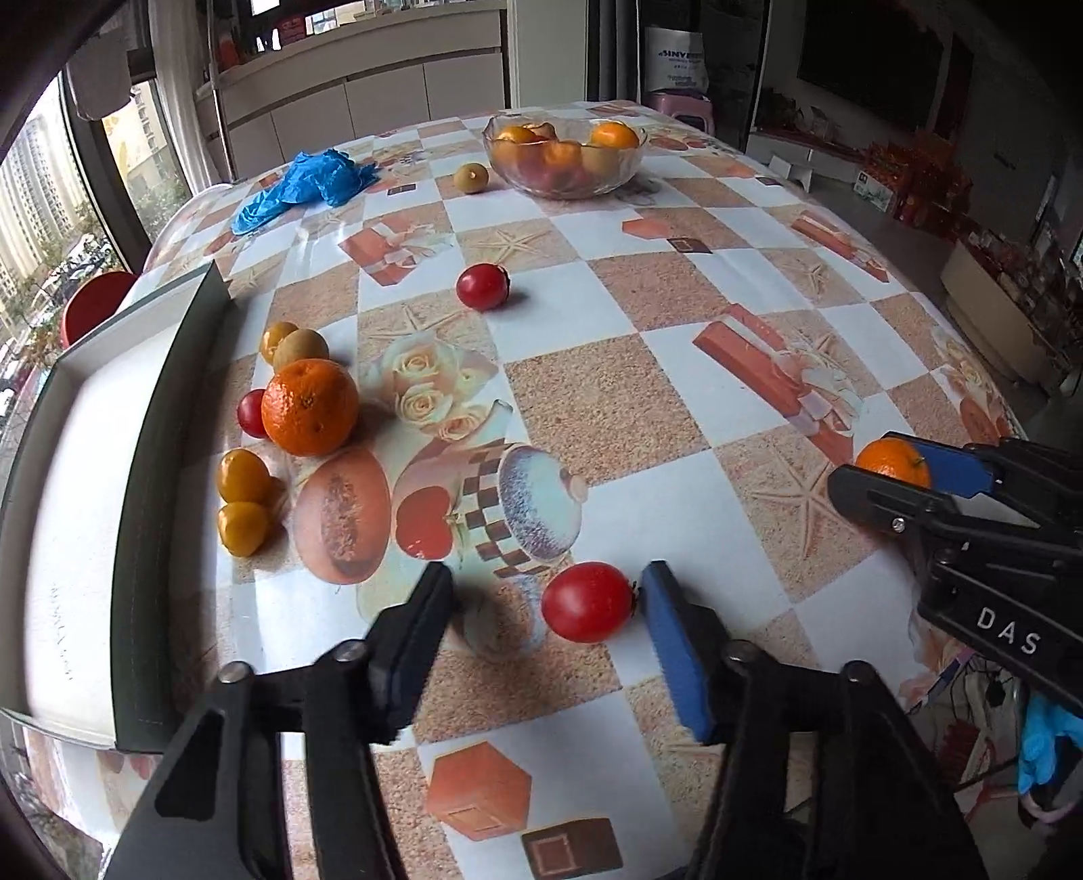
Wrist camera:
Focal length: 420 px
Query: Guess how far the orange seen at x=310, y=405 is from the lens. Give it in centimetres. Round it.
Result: 13
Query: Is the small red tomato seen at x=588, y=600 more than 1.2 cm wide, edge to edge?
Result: Yes.
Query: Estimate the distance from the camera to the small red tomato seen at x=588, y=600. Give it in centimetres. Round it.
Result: 10
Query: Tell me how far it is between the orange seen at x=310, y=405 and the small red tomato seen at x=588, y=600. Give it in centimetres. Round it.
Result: 11
